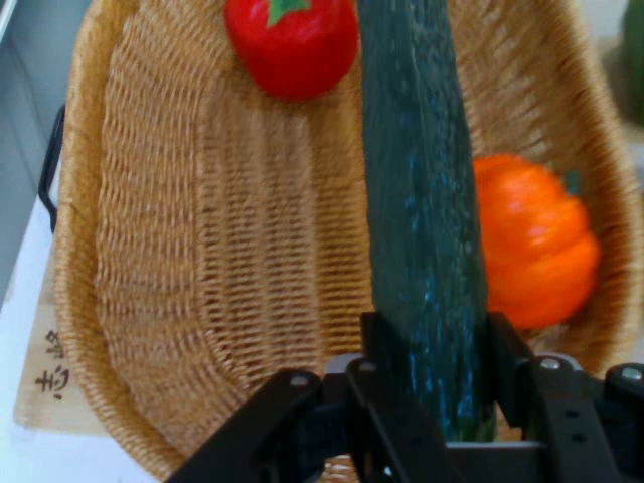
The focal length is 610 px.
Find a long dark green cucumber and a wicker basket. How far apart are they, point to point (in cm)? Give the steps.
Long dark green cucumber: at (418, 201), depth ≈ 16.2 cm
Wicker basket: at (152, 253), depth ≈ 32.9 cm
Gap in the image plane ≈ 11.8 cm
Depth gap = 32.9 − 16.2 = 16.7 cm
Straight-line distance = √(gap in the image plane² + depth gap²) = √(11.8² + 16.7²) = 20.4 cm
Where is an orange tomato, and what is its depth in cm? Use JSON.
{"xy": [533, 243], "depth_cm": 25.5}
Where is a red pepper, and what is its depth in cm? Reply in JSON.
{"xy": [293, 41], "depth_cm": 32.6}
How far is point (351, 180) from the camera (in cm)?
35.2
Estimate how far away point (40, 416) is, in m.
0.330
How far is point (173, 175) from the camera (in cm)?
35.0
